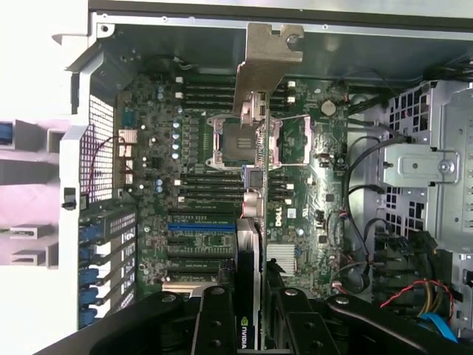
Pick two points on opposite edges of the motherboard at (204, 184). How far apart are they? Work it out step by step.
Real span ≈ 29.4 cm
Edges: (124, 185), (341, 183)
Span in pixels = √((341 - 124)² + (185 - 183)²) = 217 px
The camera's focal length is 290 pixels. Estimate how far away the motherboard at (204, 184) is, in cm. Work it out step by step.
Depth = focal length × real span / span in pixels = 290 × 29.4 / 217 = 39.3 cm
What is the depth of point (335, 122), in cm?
40.0
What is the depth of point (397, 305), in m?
0.332
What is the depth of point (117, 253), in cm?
33.0
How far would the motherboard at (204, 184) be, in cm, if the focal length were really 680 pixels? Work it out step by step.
Depth = focal length × real span / span in pixels = 680 × 29.4 / 217 = 92.1 cm
